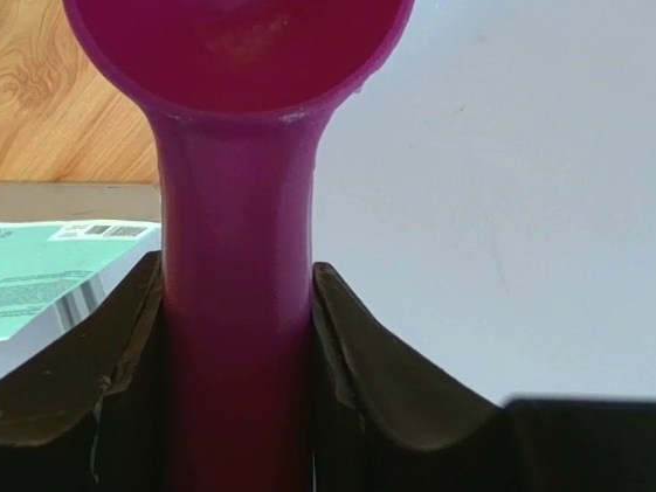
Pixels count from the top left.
the spot at 598,229 camera depth: 34.3 cm
estimated depth of the spot at 230,456: 10.8 cm
measured depth of the spot at 527,85: 35.0 cm
depth to the spot at 630,262: 33.8 cm
distant one of the spot at 596,227, the spot at 174,392: the spot at 596,227
Distance (the spot at 502,313, the spot at 230,456): 28.6 cm
range to the spot at 502,313: 37.7 cm
